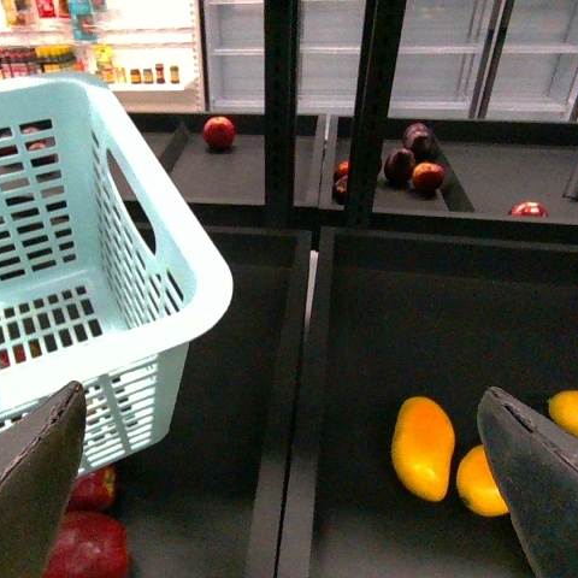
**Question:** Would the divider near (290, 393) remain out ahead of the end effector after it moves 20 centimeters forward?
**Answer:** Yes.

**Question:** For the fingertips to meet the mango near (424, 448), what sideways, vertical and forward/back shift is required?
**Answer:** Right: 17.4 centimeters, down: 30.4 centimeters, forward: 26.2 centimeters.

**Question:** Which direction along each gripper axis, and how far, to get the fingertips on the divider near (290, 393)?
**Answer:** Right: 4.2 centimeters, down: 27.3 centimeters, forward: 30.9 centimeters.

